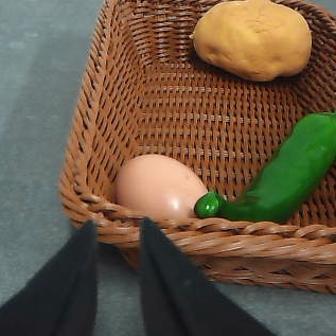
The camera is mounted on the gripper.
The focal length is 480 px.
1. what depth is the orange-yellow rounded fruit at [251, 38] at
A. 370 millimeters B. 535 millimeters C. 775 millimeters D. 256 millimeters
A. 370 millimeters
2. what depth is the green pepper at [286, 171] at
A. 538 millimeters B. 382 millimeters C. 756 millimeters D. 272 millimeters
D. 272 millimeters
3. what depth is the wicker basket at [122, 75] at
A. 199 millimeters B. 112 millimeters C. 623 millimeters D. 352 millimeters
D. 352 millimeters
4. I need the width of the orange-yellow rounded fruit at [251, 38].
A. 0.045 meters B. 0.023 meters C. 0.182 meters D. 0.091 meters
D. 0.091 meters
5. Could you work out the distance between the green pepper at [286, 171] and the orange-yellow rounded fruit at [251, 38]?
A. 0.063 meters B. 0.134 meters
B. 0.134 meters
